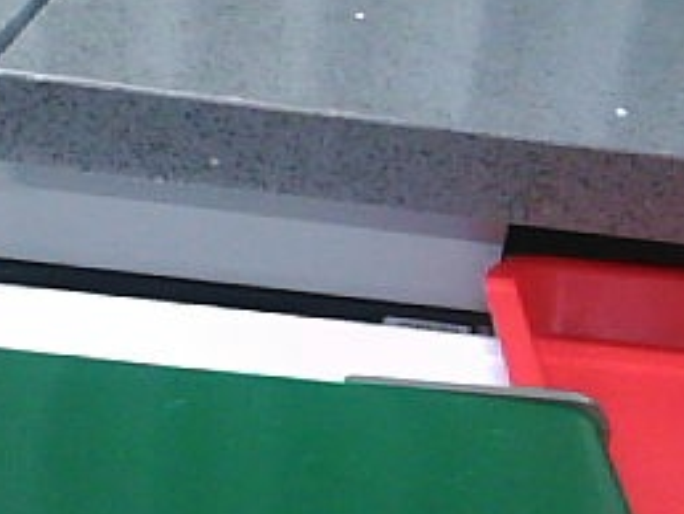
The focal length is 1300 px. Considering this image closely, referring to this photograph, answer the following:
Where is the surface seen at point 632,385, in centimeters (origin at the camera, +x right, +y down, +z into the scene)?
(12.0, 5.3, 54.1)

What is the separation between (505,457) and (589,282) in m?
0.21

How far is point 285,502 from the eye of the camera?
12.71 inches

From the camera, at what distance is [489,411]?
1.225 ft

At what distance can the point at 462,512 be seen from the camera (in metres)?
0.33

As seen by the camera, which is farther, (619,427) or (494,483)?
(619,427)

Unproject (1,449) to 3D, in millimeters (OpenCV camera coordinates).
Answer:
(-86, 48, 328)

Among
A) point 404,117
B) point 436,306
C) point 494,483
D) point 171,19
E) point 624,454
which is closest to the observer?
point 494,483

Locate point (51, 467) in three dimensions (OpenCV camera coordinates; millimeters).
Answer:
(-72, 53, 324)

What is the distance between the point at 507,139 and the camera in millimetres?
521

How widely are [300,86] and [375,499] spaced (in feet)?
0.84

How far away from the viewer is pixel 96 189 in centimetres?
54.7

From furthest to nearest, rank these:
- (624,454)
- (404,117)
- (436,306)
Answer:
(436,306) → (404,117) → (624,454)

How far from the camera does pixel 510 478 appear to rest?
0.34 m

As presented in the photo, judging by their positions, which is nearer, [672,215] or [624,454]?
[624,454]

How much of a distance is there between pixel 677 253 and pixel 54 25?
0.29 metres

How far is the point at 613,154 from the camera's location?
0.52 m

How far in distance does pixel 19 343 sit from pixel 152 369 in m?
0.16

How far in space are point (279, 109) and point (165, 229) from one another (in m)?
0.08

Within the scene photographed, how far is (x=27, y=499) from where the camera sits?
310mm

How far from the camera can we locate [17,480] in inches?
12.45

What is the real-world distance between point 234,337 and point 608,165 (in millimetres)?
167

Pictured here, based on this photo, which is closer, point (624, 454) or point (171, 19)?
point (624, 454)
